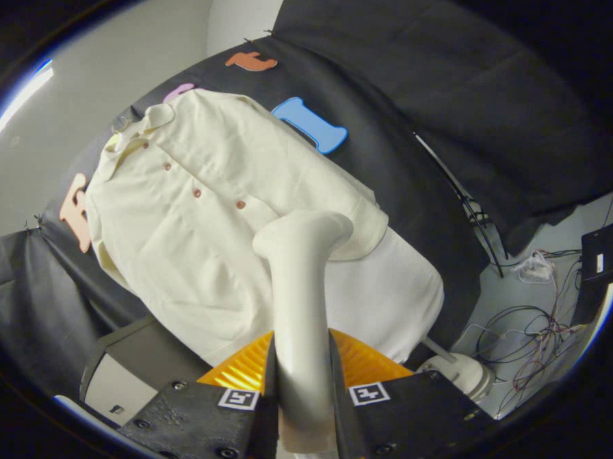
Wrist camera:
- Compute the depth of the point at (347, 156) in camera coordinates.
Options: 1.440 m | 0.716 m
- 0.716 m
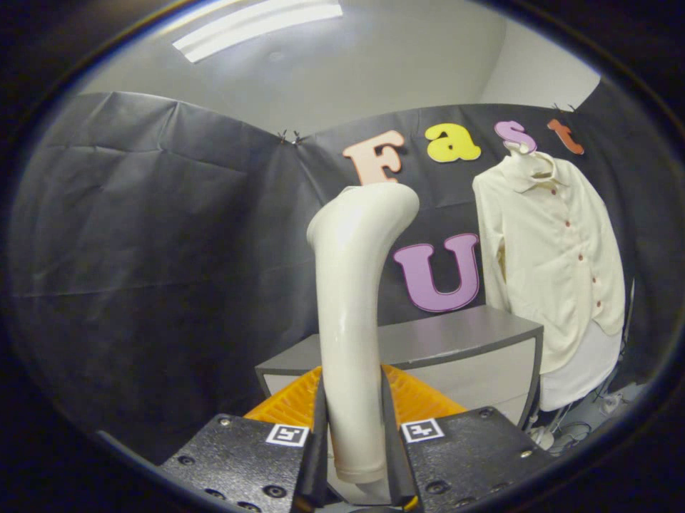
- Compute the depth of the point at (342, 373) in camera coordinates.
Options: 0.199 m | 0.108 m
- 0.108 m
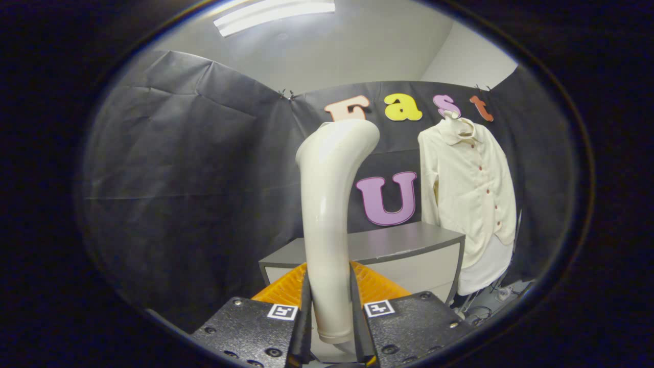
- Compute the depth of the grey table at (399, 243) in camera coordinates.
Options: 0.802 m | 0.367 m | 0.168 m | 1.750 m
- 0.367 m
